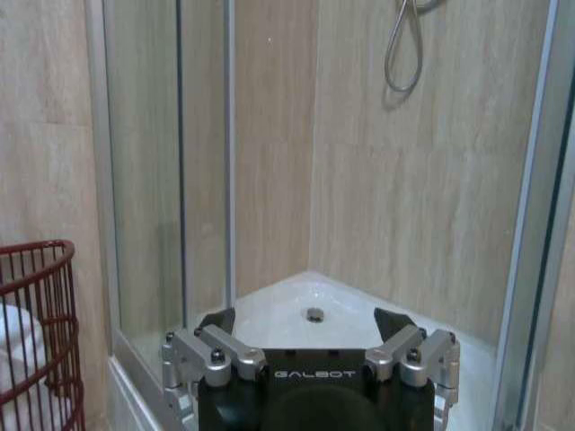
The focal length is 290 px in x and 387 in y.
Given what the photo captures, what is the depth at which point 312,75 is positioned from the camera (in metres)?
1.296

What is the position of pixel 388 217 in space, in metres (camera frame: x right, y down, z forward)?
(0.370, -0.008, 1.134)

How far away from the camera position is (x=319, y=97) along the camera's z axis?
4.269 feet

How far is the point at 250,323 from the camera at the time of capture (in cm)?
103.1

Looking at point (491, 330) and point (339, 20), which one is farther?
point (339, 20)

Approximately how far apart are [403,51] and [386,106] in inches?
5.93

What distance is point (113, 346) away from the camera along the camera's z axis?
776mm

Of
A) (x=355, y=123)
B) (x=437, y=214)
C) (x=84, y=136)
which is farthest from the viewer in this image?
(x=355, y=123)

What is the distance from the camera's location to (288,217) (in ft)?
4.208

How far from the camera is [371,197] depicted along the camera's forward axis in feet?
3.849

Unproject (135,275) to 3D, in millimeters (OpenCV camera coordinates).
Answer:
(-381, 99, 707)

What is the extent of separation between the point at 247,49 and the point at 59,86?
0.571 metres

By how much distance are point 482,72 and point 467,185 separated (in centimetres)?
26.6

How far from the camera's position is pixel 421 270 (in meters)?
1.066

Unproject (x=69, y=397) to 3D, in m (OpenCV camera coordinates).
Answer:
(-0.491, 0.292, 0.639)

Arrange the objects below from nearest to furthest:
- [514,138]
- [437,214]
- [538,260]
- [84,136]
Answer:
[538,260]
[84,136]
[514,138]
[437,214]

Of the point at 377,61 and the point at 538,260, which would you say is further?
the point at 377,61

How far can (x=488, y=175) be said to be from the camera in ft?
3.029

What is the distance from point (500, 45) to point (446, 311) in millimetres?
653

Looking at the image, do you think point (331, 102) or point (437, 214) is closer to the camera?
point (437, 214)

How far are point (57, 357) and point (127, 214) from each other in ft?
0.863

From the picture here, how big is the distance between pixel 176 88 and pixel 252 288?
768 millimetres

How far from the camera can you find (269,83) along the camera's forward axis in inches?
44.50
